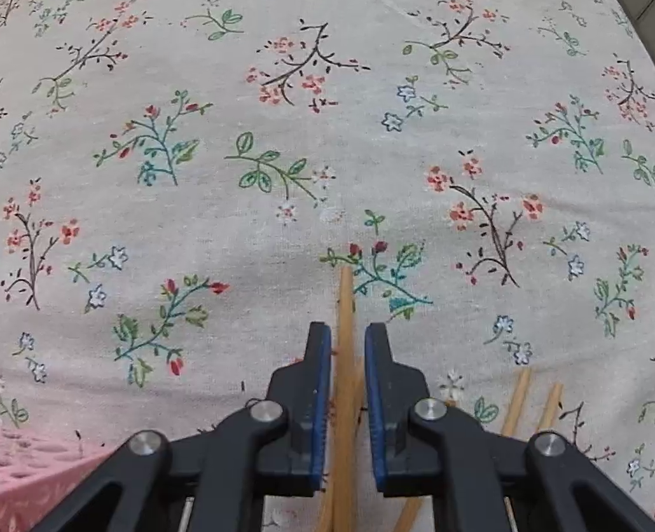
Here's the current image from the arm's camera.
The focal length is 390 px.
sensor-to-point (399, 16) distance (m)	0.171
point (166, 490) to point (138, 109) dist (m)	0.156
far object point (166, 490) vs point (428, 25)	point (428, 25)
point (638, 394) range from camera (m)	0.134
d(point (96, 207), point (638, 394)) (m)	0.259
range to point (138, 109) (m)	0.154
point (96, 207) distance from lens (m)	0.145
